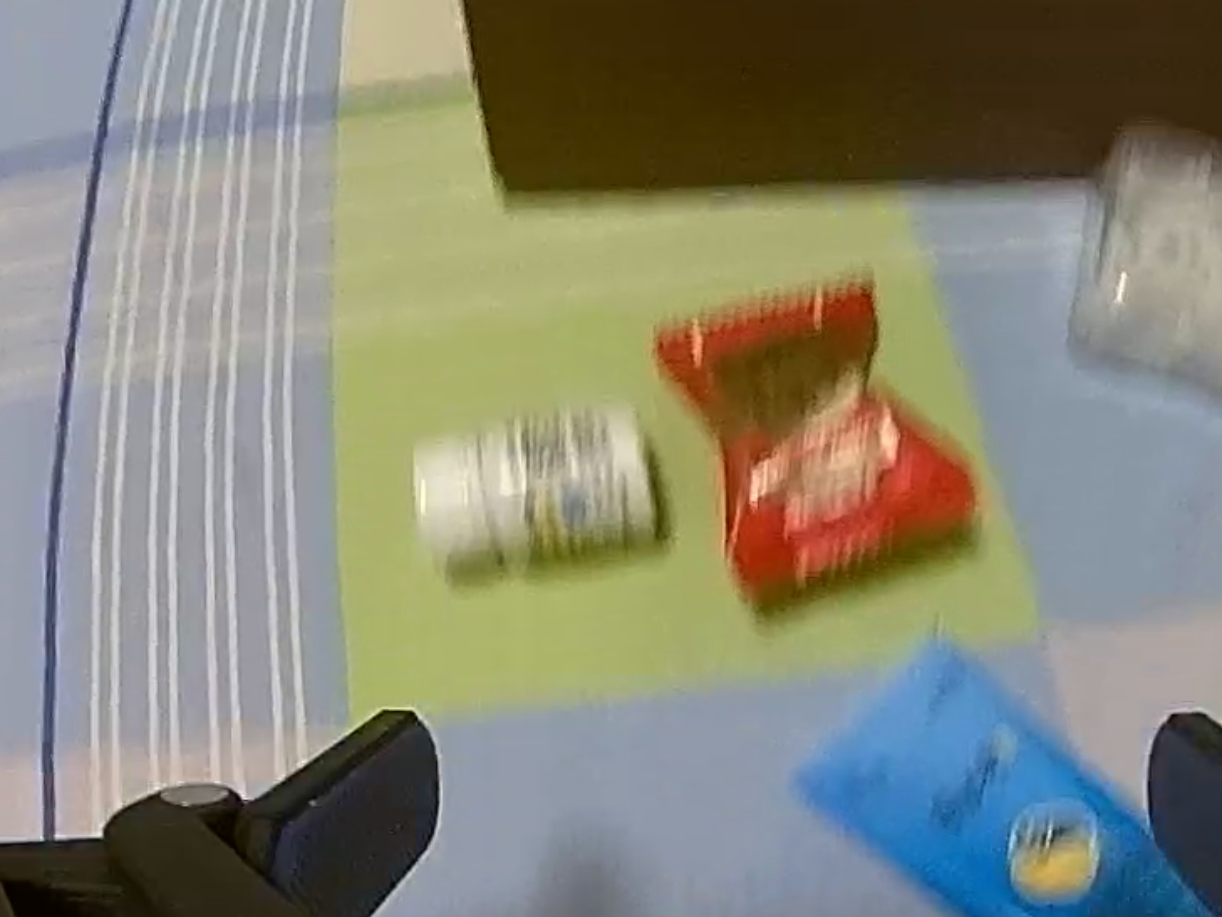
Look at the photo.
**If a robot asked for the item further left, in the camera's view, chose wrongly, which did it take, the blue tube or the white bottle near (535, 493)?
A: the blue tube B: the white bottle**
A: the blue tube

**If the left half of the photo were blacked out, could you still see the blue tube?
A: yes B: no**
A: yes

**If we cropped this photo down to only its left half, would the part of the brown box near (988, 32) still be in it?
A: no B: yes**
A: no

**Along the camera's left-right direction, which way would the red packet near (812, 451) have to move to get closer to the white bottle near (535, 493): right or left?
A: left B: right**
A: left

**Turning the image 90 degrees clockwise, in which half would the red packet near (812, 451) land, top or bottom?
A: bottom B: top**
A: bottom

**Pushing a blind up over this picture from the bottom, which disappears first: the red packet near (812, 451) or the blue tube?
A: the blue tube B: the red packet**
A: the blue tube

